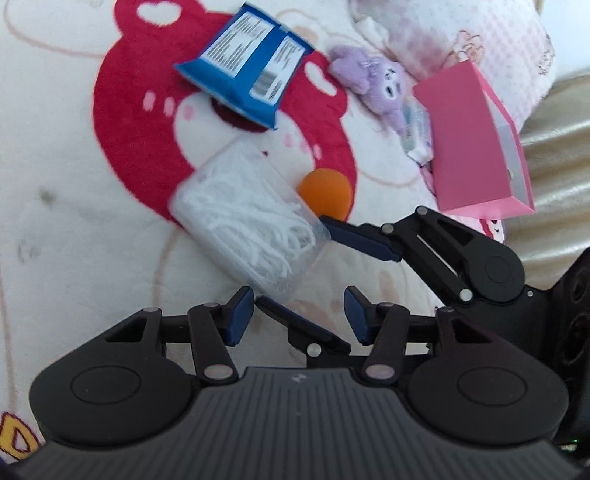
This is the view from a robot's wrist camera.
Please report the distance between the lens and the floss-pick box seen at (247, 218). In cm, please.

14.6 cm

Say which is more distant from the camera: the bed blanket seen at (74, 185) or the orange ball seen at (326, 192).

The orange ball

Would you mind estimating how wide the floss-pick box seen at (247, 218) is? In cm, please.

8.5 cm

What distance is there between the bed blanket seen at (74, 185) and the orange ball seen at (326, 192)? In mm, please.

157 mm

